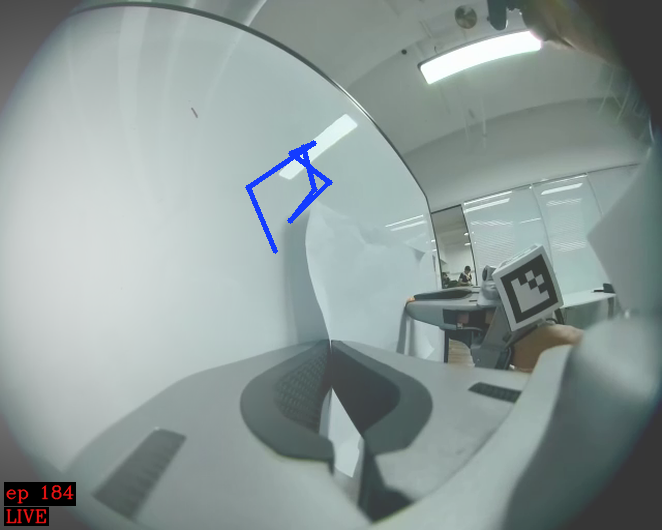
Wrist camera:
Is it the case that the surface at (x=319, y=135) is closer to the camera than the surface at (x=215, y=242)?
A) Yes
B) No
B
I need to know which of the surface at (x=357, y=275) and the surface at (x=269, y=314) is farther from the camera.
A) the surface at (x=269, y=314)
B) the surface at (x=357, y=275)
B
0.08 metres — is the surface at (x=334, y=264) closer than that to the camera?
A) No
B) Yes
A
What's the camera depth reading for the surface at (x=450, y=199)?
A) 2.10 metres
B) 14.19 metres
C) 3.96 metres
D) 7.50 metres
A
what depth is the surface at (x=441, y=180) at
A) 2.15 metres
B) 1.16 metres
A
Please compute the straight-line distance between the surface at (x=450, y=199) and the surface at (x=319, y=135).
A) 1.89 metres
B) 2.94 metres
B
